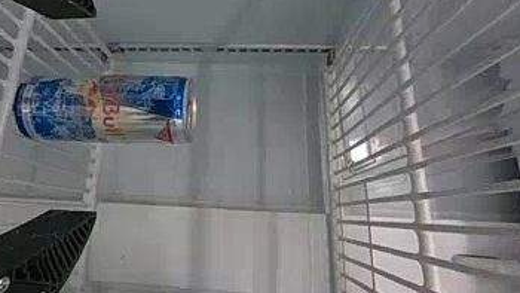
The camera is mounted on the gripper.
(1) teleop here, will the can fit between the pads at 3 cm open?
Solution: no
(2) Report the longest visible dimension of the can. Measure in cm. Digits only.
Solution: 13.5
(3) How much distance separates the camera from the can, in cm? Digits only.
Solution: 23.1
